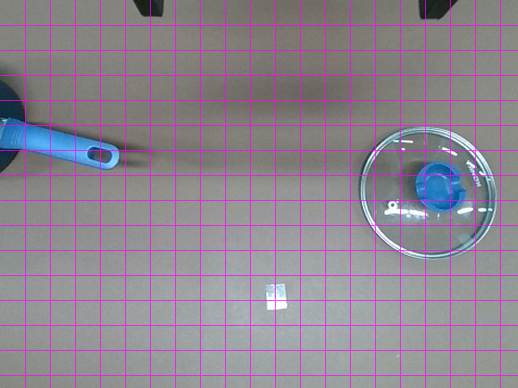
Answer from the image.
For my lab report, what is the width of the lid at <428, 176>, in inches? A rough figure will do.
7 inches.

